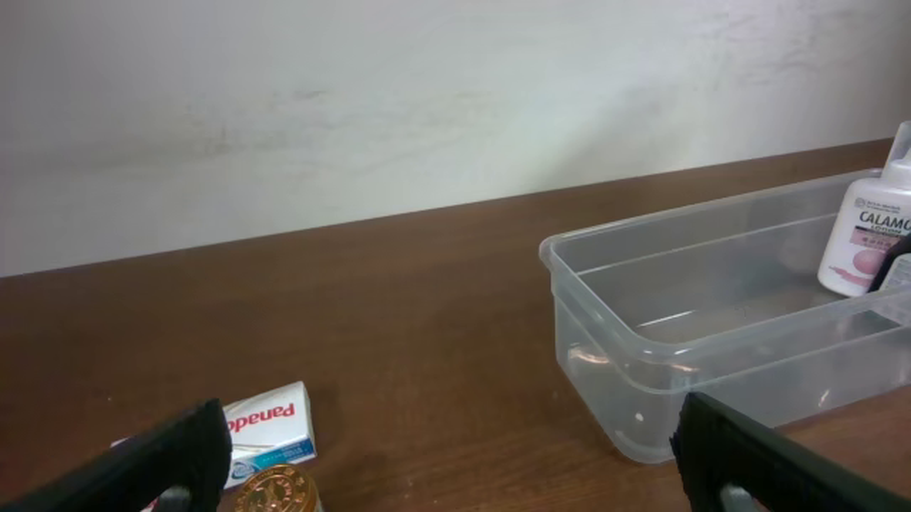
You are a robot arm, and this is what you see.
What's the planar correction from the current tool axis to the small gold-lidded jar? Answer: 8.4 cm to the left / 12.6 cm down
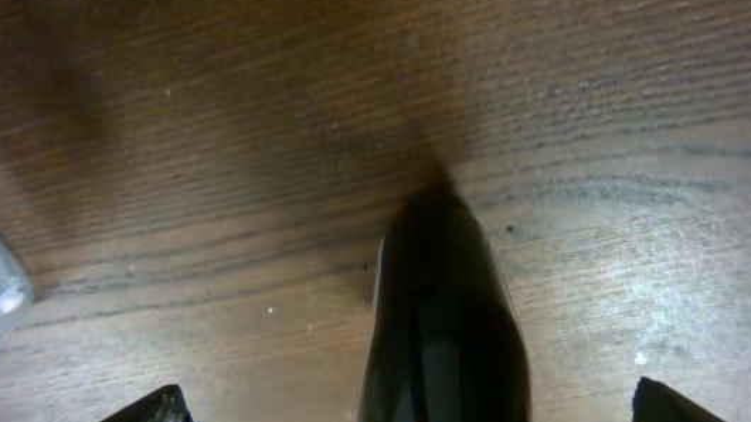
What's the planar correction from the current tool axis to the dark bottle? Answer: 0.9 cm to the right / 1.4 cm up
